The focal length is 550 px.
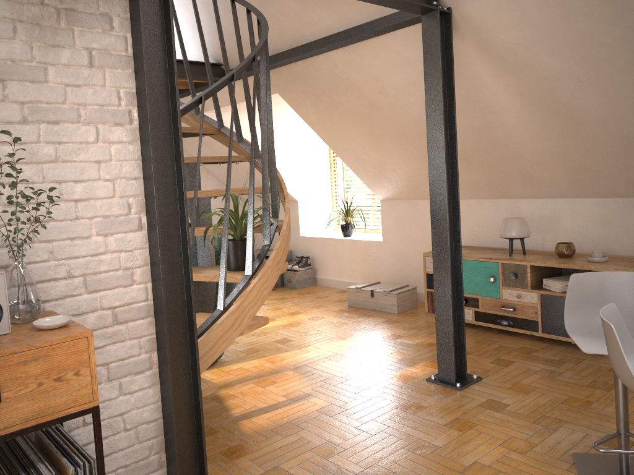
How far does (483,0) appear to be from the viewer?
3264 millimetres

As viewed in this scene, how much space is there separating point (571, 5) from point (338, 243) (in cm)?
414

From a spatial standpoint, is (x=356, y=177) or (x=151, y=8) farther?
(x=356, y=177)

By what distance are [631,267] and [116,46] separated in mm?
3504

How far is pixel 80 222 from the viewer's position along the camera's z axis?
2.06m

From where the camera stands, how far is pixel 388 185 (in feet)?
18.8

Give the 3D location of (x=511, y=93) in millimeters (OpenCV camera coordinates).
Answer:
(1352, -842, 3809)

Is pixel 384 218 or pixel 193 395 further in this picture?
pixel 384 218

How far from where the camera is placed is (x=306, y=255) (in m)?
7.20

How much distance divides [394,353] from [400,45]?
2287mm

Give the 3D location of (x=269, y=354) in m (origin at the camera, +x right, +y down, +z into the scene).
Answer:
(-0.38, 1.11, 4.35)

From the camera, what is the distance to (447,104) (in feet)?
11.5

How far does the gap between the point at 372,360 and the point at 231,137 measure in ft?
7.08

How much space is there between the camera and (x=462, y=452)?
2674 millimetres

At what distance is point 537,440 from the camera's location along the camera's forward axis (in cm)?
275

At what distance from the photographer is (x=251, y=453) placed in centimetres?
279

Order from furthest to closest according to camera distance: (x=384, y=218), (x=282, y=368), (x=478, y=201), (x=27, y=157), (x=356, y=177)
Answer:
(x=356, y=177) > (x=384, y=218) > (x=478, y=201) > (x=282, y=368) > (x=27, y=157)

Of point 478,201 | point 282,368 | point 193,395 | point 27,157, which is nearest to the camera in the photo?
point 27,157

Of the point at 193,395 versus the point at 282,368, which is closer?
the point at 193,395

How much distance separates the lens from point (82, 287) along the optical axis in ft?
6.79

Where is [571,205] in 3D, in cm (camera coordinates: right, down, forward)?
(210, -8, 453)

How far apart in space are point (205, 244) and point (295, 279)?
361 centimetres

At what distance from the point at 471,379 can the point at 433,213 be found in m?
1.11
